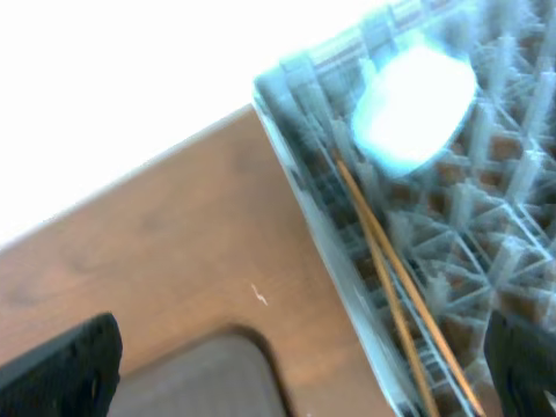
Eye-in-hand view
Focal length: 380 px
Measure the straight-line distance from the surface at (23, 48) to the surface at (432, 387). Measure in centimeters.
47.7 cm.
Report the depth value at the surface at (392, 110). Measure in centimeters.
29.4 cm.
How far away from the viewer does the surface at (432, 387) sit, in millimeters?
275 mm.
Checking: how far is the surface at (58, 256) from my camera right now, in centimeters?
50.2 cm.
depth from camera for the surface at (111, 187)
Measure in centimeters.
53.2 cm.
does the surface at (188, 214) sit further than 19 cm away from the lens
Yes.
